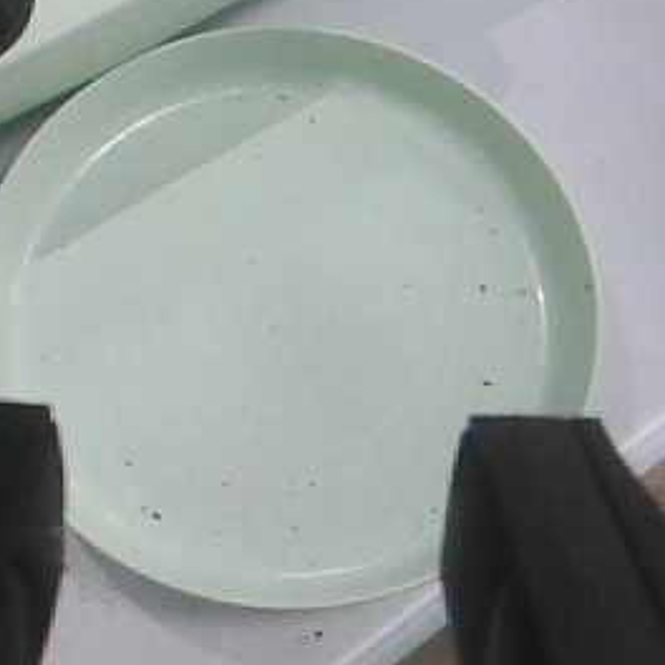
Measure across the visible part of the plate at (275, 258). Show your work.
Real span ~ 18.2 cm
Edge pixels: (78, 532), (467, 90)
Apparent span = sqrt((467 - 78)**2 + (532 - 90)**2) = 589 px
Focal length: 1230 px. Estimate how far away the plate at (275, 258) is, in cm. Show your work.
Depth = focal length * real span / apparent span = 1230 * 18.2 / 589 = 38.0 cm
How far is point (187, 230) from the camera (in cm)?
38.7
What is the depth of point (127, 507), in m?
0.346
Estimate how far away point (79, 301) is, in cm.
37.4
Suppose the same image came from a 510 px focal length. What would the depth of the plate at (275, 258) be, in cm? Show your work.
Depth = focal length * real span / apparent span = 510 * 18.2 / 589 = 15.8 cm
